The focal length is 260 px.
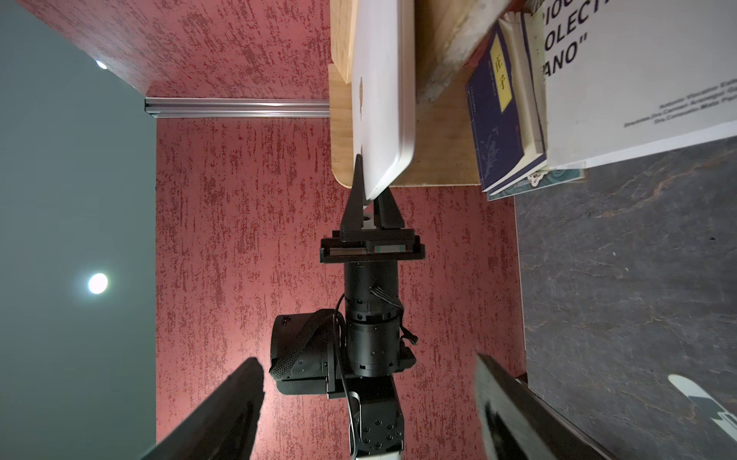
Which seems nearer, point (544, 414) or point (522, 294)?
point (544, 414)

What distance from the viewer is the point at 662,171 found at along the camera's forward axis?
376 mm

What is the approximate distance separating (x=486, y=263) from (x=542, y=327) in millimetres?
192

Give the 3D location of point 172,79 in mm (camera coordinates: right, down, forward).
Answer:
(-436, -311, 585)

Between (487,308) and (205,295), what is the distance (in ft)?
2.517

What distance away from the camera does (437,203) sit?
0.733 meters

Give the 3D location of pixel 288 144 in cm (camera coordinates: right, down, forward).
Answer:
(-21.0, -21.2, 71.3)

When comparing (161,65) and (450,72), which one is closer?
(450,72)

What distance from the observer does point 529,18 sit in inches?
12.45

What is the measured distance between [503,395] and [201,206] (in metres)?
0.768

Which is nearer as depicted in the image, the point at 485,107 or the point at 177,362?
the point at 485,107

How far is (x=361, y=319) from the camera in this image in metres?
0.251

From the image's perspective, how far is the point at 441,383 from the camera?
70.8 centimetres

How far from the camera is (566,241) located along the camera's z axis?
539 mm

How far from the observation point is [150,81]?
590 millimetres

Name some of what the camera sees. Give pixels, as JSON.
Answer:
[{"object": "laptop", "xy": [382, 100]}]

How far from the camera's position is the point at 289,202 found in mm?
704

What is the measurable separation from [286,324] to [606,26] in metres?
0.366
